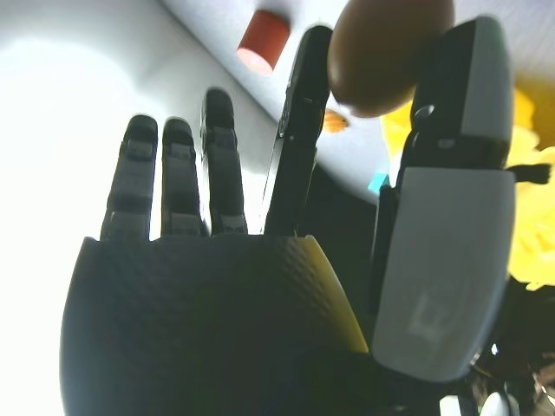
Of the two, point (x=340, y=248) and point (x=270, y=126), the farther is point (x=340, y=248).
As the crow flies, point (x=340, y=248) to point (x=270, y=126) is 38 cm.
